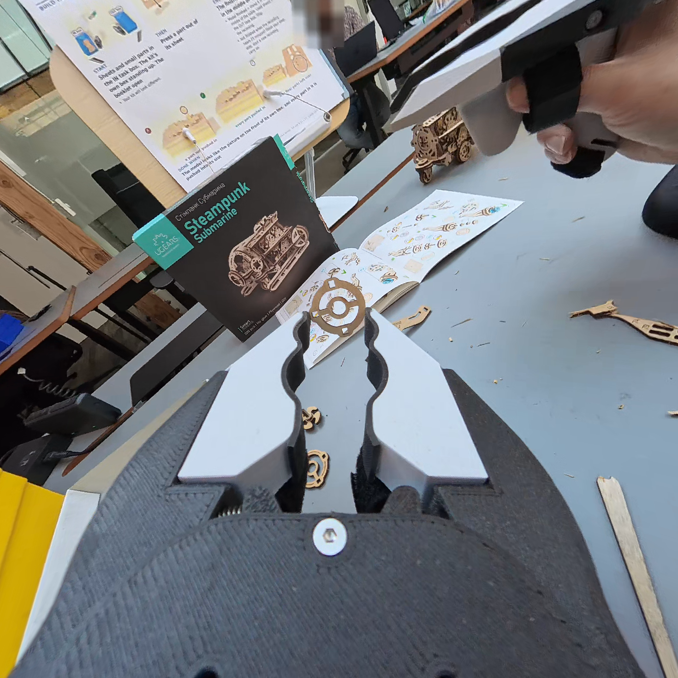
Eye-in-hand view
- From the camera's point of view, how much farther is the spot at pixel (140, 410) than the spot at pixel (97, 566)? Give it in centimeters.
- about 36 centimetres
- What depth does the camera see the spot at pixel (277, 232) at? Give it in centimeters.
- about 36 centimetres
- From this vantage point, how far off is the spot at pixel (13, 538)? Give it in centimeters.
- about 26 centimetres
